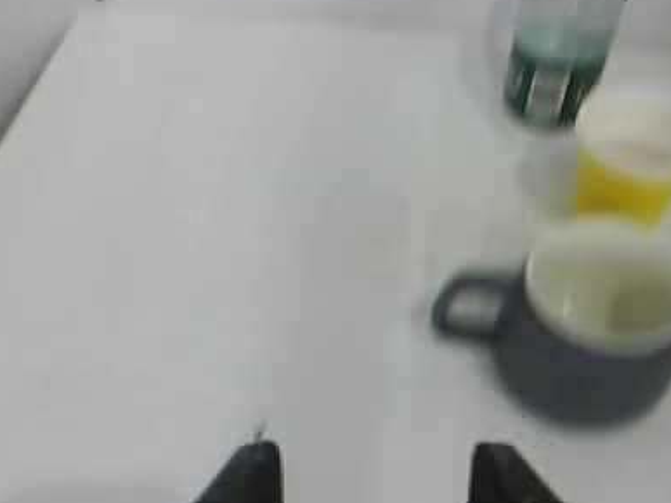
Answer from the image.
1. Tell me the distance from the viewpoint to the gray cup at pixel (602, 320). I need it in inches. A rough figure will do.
Approximately 17 inches.
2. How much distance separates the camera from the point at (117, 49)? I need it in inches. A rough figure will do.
Approximately 25 inches.
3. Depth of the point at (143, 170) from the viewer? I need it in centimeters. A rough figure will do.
Approximately 55 centimeters.
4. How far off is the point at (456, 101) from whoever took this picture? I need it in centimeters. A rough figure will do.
Approximately 60 centimeters.
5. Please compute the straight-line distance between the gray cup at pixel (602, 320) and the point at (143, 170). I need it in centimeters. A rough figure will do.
Approximately 29 centimeters.
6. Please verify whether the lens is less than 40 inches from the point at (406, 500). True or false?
True.
